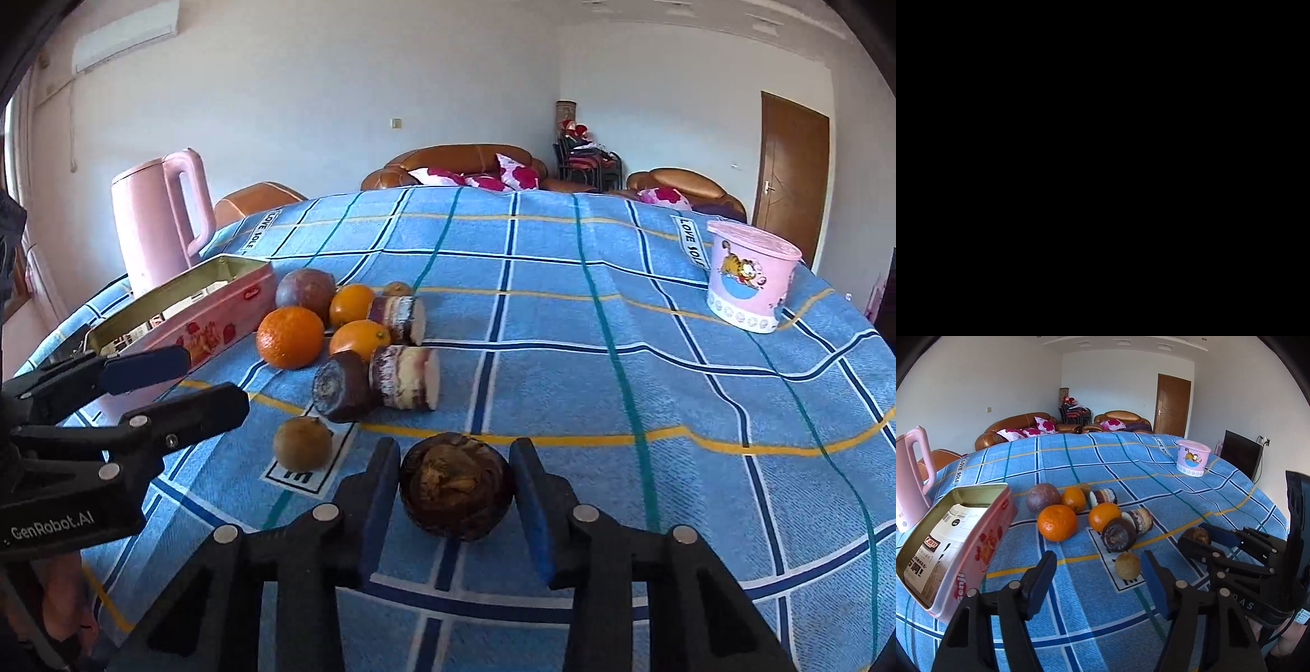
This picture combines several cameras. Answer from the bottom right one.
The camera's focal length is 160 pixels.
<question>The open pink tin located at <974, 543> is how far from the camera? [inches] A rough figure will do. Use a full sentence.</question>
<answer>In this image, the depth of the open pink tin located at <974, 543> is roughly 5 inches.</answer>
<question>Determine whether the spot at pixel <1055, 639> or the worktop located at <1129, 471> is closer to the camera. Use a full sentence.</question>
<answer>Between the spot at pixel <1055, 639> and the worktop located at <1129, 471>, the one more in the foreground is the spot at pixel <1055, 639>.</answer>
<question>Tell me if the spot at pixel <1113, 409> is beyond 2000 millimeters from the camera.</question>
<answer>yes</answer>
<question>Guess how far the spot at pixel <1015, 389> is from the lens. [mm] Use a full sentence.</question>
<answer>The estimated depth of the spot at pixel <1015, 389> from the camera is 2028 millimeters.</answer>
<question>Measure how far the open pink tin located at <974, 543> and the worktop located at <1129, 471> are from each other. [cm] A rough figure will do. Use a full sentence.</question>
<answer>As the crow flies, the open pink tin located at <974, 543> to the worktop located at <1129, 471> is 32 centimeters.</answer>
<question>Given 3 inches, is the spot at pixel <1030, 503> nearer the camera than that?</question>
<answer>no</answer>
